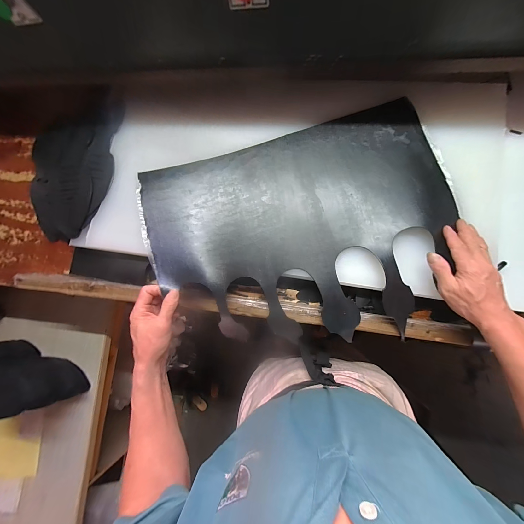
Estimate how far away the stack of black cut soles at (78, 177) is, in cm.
53.3
